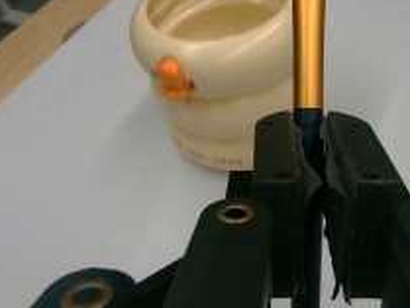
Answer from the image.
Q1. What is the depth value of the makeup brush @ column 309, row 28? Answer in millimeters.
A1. I'd say 107 mm.

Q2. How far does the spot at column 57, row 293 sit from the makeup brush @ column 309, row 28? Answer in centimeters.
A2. I'd say 8.2 cm.

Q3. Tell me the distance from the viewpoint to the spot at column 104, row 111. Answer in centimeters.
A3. Roughly 34.8 cm from the viewpoint.

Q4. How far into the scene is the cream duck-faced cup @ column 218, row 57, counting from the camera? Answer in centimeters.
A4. About 20.9 cm.

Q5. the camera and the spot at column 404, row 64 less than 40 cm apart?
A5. yes

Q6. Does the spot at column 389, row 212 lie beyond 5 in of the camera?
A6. no

